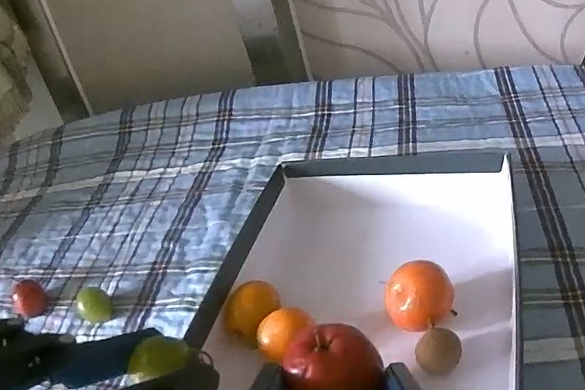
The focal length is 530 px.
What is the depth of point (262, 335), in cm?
28.7
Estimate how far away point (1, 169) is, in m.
0.611
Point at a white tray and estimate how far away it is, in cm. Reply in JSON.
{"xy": [336, 230], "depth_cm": 38.1}
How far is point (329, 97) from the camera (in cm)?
53.5
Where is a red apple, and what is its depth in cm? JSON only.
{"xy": [331, 369], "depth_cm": 13.5}
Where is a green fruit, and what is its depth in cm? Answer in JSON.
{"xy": [158, 356], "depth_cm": 21.2}
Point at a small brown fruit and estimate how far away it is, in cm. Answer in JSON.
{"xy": [438, 349], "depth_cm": 26.0}
